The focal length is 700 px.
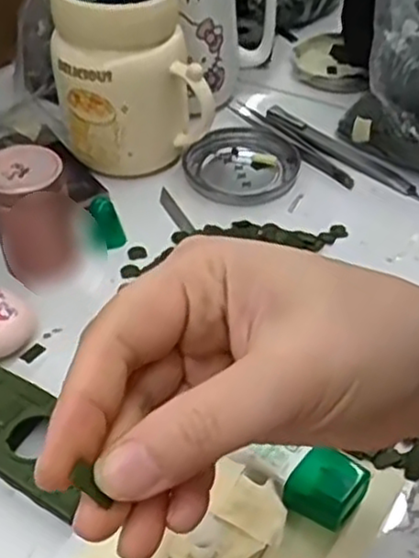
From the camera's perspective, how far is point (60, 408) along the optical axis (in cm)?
17.5

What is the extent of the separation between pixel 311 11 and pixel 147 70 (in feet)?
0.847

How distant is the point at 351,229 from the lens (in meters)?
0.469

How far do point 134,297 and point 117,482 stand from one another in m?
0.050

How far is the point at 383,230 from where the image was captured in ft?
1.553

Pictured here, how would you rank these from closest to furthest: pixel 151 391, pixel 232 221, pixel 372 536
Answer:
1. pixel 151 391
2. pixel 372 536
3. pixel 232 221

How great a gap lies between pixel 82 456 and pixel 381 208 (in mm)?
361

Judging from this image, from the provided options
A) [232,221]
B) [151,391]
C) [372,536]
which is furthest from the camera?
[232,221]

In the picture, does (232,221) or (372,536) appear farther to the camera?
(232,221)

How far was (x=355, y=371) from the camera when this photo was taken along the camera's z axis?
0.187 metres

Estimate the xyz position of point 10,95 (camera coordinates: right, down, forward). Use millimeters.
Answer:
(-156, -138, 595)

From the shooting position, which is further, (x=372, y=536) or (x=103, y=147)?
(x=103, y=147)

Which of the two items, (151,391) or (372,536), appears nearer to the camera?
(151,391)

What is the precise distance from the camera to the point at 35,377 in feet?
1.257

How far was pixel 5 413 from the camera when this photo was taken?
0.338 m

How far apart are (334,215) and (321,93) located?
6.14 inches

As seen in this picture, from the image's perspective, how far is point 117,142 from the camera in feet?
1.601

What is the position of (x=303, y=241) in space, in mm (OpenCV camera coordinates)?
(59, -21, 456)

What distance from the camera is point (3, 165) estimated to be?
1.349ft

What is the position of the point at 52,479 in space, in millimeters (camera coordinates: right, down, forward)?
(-39, 50, 169)

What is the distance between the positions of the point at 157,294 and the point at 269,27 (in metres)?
0.419

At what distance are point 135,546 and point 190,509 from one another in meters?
0.018

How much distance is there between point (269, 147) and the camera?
0.535 m
